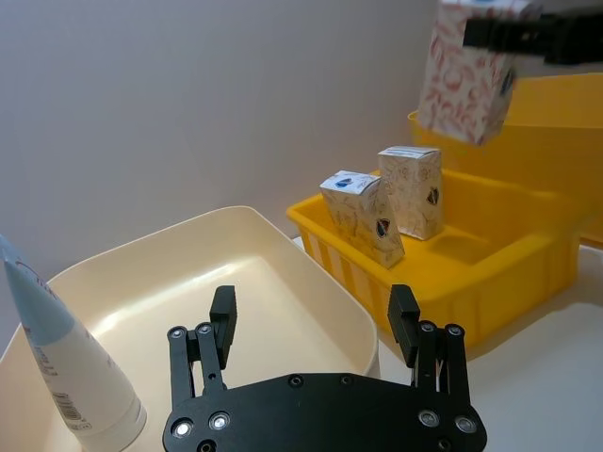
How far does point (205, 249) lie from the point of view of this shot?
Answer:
Around 47.8 centimetres
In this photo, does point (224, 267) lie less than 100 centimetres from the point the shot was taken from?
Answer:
Yep
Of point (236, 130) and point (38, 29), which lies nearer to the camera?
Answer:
Point (38, 29)
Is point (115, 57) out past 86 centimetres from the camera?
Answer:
Nope
